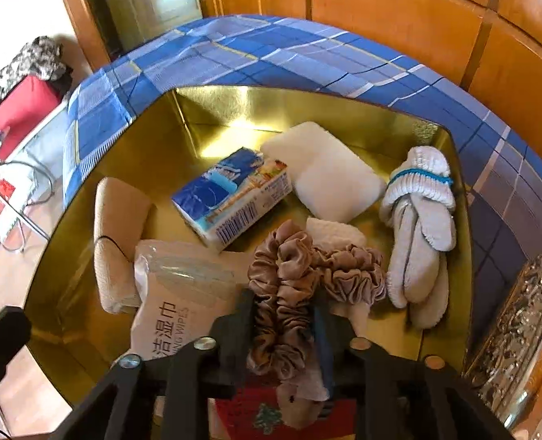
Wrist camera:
The tan scrunchie at pixel (287,278) or point (73,284), which one's closer? -> The tan scrunchie at pixel (287,278)
Along the viewing direction, how far away is the rolled beige cloth at pixel (117,238)? Round it. Write numbers in words. -> Fifteen centimetres
What is the distance between the camera and point (74,166)? Round it. Write numbers in words. -> Twenty-seven centimetres
Which of point (390,60) and point (175,423) is at the front, depth-wise? -> Point (175,423)
Quick one: point (287,235) or the blue tissue pack, which is farther out from the camera? -> The blue tissue pack
